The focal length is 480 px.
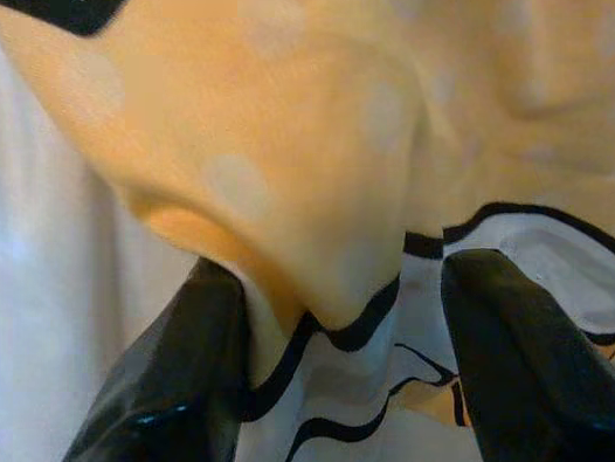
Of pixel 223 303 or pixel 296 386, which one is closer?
pixel 223 303

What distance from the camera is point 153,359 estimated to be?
66mm

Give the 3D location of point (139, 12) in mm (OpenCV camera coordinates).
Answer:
(-25, -32, 69)

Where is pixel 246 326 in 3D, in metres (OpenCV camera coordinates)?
(-0.010, 0.015, 0.076)

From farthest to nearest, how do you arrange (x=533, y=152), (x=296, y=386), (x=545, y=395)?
(x=533, y=152) > (x=296, y=386) > (x=545, y=395)

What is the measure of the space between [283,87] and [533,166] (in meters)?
0.095

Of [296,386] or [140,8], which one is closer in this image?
[140,8]

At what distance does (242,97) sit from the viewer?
0.073m

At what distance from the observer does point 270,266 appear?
3.05 inches

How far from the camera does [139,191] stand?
0.244ft

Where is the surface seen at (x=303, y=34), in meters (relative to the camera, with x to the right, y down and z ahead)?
(-0.001, -0.031, 0.073)

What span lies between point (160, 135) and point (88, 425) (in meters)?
0.042

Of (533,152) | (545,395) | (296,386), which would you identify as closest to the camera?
(545,395)

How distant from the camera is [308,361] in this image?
9.2cm

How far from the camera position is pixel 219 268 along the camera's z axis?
7.8 cm

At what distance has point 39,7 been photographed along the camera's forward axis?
0.069 meters

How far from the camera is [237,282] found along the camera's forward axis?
7.5 centimetres

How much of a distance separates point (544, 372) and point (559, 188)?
0.334 feet

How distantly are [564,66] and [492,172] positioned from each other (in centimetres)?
3.4

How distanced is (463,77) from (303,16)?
0.048 m

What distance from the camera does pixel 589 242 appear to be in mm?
163

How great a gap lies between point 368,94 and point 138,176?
0.130 feet

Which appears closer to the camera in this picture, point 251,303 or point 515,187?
point 251,303
